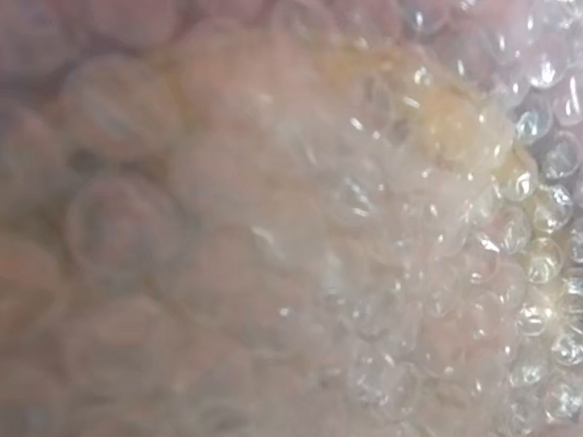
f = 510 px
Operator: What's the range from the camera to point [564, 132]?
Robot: Approx. 10.5 cm.
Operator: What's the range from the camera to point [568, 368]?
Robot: Approx. 11.2 cm.
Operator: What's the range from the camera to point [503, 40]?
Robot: Approx. 10.1 cm.
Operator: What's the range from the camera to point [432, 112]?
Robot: Approx. 9.9 cm.
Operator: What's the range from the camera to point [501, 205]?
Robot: Approx. 10.6 cm.
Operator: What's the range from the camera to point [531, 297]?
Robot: Approx. 11.1 cm.
